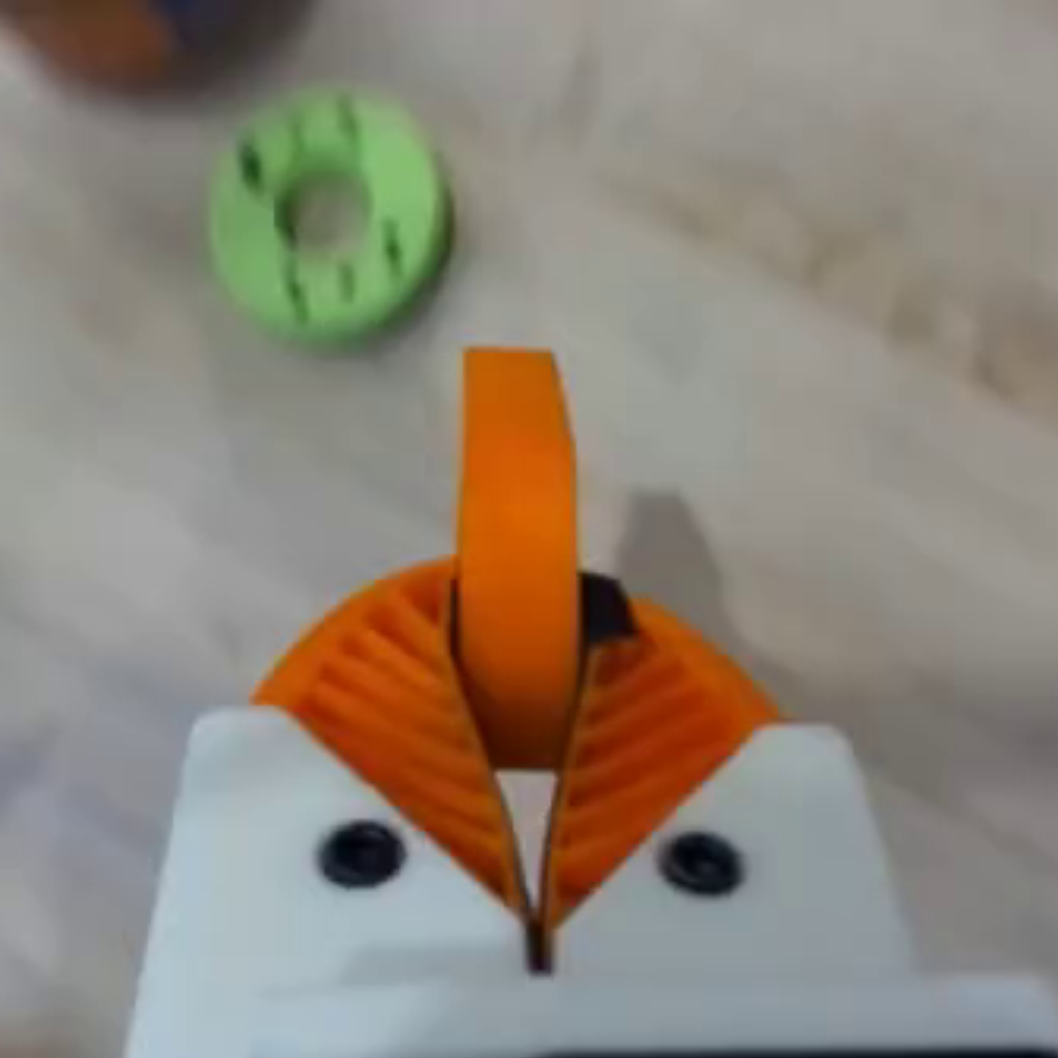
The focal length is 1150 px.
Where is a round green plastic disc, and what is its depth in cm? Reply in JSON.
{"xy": [322, 284], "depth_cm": 41.8}
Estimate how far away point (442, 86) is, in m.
0.437
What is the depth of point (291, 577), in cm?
43.3
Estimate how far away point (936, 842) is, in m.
0.403
